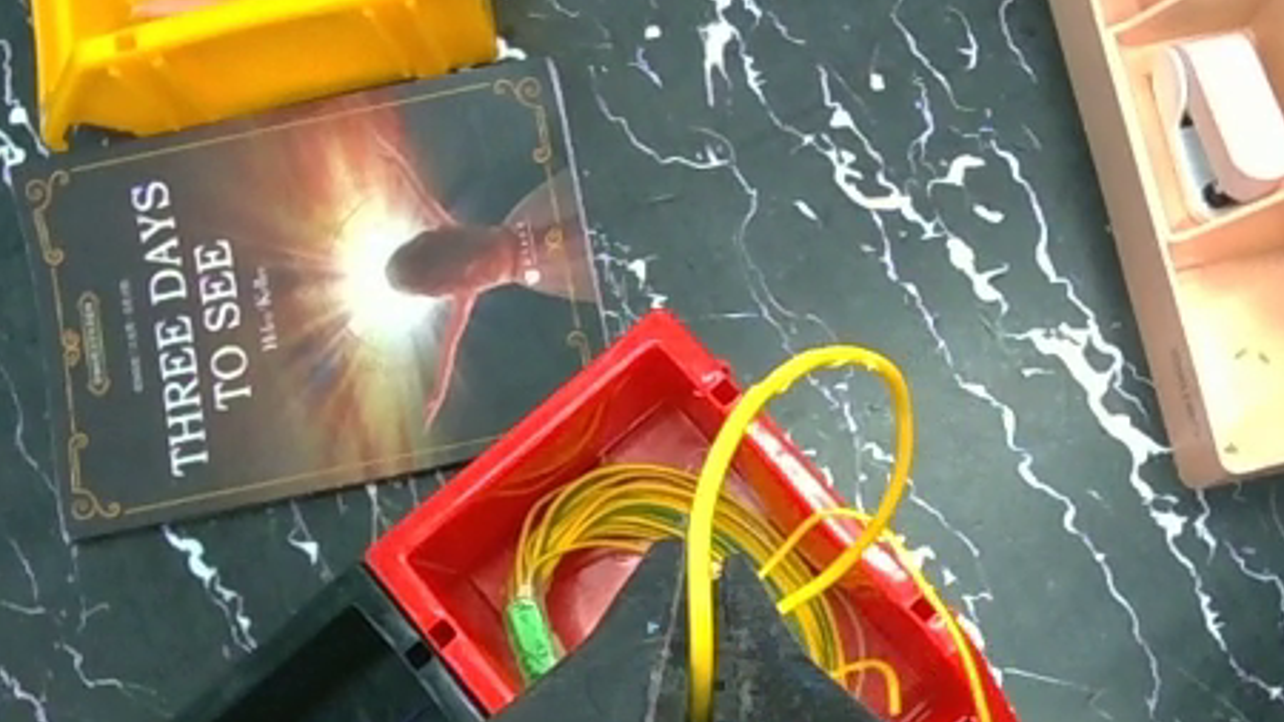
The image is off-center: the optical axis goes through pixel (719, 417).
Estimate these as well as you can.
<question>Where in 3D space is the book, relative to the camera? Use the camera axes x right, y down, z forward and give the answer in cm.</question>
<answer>(-15.0, -5.0, 46.1)</answer>
